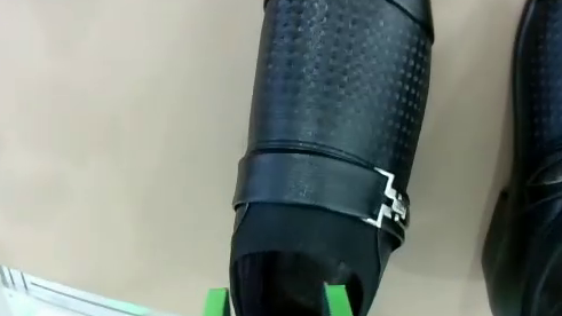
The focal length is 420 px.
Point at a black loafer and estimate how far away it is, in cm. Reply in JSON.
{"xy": [321, 203], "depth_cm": 16.2}
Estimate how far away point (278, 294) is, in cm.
18.0
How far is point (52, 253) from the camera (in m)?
0.33
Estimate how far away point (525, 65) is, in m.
0.18
